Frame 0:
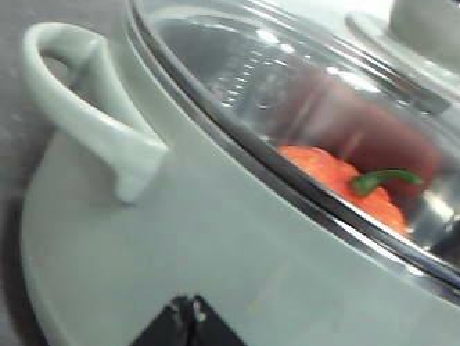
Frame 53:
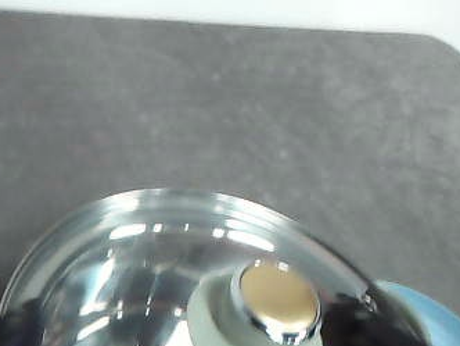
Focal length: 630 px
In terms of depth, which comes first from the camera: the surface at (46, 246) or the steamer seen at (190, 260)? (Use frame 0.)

Should be the steamer seen at (190, 260).

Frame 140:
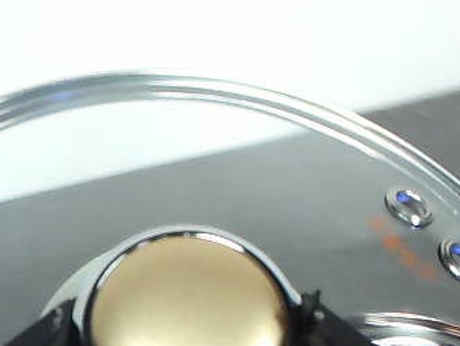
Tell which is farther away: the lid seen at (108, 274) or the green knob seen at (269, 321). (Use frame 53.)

The lid, by depth.

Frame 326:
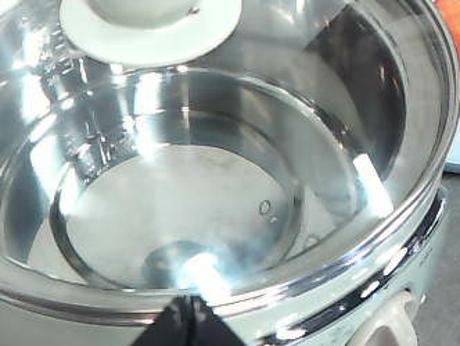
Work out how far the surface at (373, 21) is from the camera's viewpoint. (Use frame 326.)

The surface at (373, 21) sits about 0.284 meters away.

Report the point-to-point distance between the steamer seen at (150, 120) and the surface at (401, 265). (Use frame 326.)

~0.167 meters

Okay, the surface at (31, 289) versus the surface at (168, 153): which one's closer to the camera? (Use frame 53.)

The surface at (31, 289) is nearer the lens.

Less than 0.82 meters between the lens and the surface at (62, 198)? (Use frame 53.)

Yes

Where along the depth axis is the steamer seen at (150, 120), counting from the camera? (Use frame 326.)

About 0.339 meters from the camera.

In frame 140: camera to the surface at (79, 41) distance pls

Approximately 0.697 meters.

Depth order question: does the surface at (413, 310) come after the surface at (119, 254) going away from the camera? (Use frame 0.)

No

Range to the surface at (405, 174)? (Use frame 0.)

I'd estimate 0.323 meters.

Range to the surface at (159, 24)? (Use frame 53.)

Approximately 0.844 meters.

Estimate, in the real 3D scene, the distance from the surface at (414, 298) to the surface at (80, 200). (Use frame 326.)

It comes to 0.172 meters.

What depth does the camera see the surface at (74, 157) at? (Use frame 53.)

Approximately 0.590 meters.

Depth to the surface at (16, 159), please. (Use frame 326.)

Estimated at 0.314 meters.

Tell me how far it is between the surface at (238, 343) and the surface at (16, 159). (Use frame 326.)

I'd say 0.238 meters.

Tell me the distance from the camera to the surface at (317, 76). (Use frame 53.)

Roughly 0.891 meters from the viewpoint.

